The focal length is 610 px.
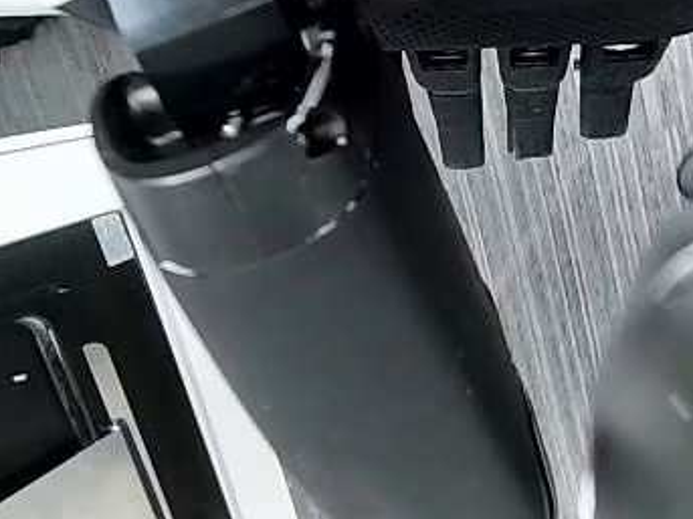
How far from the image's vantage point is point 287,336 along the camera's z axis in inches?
2.84

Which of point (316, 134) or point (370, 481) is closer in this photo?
point (316, 134)

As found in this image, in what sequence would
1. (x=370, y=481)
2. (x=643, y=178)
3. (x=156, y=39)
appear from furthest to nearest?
(x=643, y=178), (x=370, y=481), (x=156, y=39)

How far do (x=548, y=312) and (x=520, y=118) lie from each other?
0.541 meters

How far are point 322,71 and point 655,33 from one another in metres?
0.044

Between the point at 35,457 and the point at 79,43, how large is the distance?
25.24 inches

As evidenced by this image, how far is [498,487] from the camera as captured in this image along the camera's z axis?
0.090m

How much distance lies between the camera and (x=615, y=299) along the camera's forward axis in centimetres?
61.2

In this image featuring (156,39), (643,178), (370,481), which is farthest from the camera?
(643,178)

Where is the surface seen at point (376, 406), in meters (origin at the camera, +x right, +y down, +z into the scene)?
(0.004, 0.018, 0.078)

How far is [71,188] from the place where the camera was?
0.772 meters

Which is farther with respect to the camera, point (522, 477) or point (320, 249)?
point (522, 477)

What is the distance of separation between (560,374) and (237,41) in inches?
27.09

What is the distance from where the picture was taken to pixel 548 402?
702mm

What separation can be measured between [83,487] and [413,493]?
46.6cm

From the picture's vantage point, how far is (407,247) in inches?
2.84

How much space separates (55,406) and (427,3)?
492mm

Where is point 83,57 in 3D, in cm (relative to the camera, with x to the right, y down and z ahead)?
(-36.5, -28.8, 91.4)

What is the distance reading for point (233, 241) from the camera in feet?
0.218

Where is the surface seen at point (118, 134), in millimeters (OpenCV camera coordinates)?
(-23, -13, 67)

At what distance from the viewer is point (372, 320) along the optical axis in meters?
0.073

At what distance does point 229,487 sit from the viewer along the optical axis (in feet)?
3.051

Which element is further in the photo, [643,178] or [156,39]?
[643,178]
